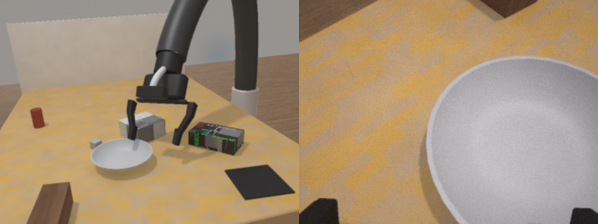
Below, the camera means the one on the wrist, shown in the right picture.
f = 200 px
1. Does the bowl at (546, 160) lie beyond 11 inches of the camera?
no
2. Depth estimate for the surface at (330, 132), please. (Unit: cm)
14.6 centimetres
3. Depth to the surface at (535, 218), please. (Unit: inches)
4.4 inches
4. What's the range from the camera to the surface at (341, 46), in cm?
19.6 centimetres
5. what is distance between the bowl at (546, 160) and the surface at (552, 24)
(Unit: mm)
145 millimetres
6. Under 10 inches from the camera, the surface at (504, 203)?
yes
